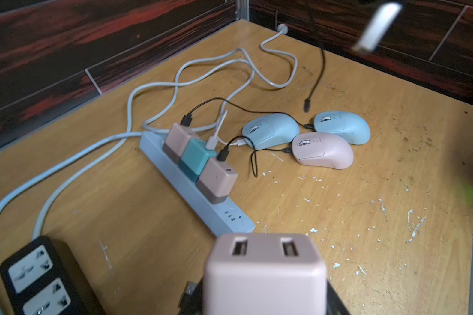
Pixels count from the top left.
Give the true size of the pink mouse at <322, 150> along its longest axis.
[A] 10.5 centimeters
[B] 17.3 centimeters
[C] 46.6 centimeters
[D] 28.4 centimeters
A
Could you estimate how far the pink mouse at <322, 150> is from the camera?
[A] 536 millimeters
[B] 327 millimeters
B
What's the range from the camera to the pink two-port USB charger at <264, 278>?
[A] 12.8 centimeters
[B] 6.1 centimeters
B
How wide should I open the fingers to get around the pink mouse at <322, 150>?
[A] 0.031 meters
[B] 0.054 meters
B
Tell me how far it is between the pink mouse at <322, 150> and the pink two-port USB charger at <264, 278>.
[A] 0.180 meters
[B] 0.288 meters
B
